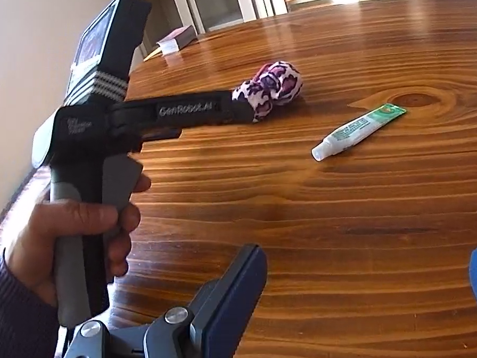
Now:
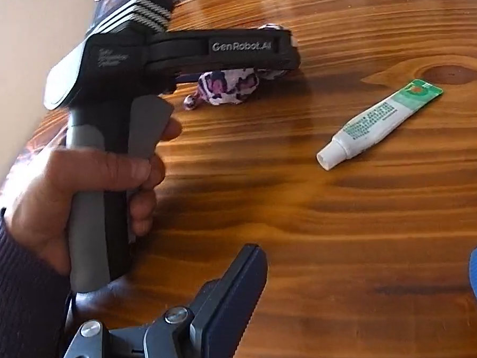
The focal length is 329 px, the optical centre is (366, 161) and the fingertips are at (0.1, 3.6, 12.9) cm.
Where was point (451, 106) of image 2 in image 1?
[411, 121]
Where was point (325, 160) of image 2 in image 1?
[317, 154]
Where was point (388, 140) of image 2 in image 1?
[364, 143]
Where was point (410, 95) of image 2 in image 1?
[381, 113]
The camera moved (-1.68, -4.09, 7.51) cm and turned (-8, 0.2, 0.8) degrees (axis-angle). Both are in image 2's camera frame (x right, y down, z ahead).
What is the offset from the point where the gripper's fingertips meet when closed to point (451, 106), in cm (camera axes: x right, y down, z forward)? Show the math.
In image 1: (411, 121)
Lens distortion: small
Without the rotation = (411, 121) rotated by (8, -0.2, -0.8) degrees = (410, 73)
Shift in x = 410 − 451 = -41 px
Pixels from centre = 410 − 366 = 44 px
Depth = (focal length × move right − pixels from centre × move ahead) ÷ shift = (329 × (-1.68) − 44 × 7.51) ÷ (-41) = (-552.72 − 330.44) ÷ (-41) = -883.16 ÷ (-41) = 21.5 cm
Right of the camera ≈ 5.8 cm
Down from the camera ≈ -3.7 cm
From the fingertips = (right, down, depth) − fingertips = (5.8, -3.7, 21.5) − (0.1, 3.6, 12.9) = (5.7, -7.3, 8.6) cm
Between the fingers? no
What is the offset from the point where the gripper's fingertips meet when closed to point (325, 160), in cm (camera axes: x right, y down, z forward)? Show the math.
In image 1: (317, 154)
Lens distortion: small
Without the rotation = (317, 154) rotated by (8, -0.2, -0.8) degrees = (315, 108)
Shift in y = 108 − 160 = -52 px
Pixels from centre = 108 − 161 = -53 px
Depth = (focal length × move down − pixels from centre × move ahead) ÷ shift = (329 × (-4.09) − (-53) × 7.51) ÷ (-52) = (-1345.61 − (-398.03)) ÷ (-52) = -947.58 ÷ (-52) = 18.2 cm
Right of the camera = (x − centre x) × depth ÷ focal length = (325 − 366) × 18.2 ÷ 329 = -2.3 cm
Down from the camera = (y − centre y) × depth ÷ focal length = (160 − 161) × 18.2 ÷ 329 = -0.1 cm
From the fingertips = (right, down, depth) − fingertips = (-2.3, -0.1, 18.2) − (0.1, 3.6, 12.9) = (-2.4, -3.7, 5.3) cm
Between the fingers? no
